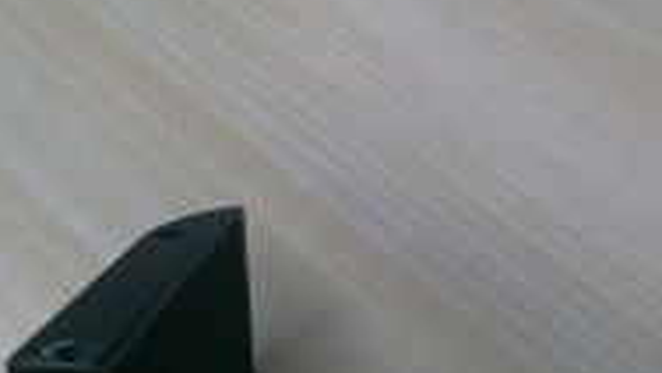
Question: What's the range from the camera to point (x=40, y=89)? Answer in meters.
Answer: about 0.136 m

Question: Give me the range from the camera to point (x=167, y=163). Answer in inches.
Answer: about 4.9 in

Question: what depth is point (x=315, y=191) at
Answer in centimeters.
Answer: about 11.8 cm

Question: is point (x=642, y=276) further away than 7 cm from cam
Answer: yes

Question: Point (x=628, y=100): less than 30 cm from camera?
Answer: yes

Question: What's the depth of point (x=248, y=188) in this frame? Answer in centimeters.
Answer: about 12.0 cm

